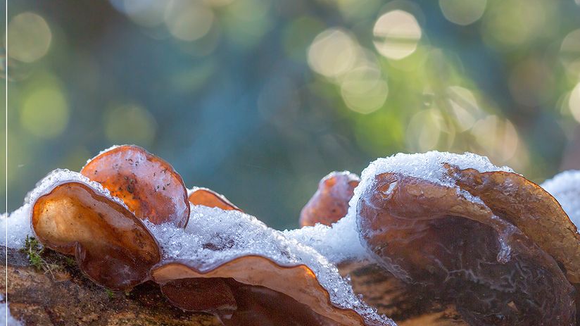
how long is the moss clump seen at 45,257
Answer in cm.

Approximately 1.1 cm

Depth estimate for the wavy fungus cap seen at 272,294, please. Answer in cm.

Approximately 15.7 cm

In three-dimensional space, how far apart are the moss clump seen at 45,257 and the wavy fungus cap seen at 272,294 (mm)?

Approximately 45 mm

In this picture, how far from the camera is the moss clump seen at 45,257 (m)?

Approximately 0.156 m

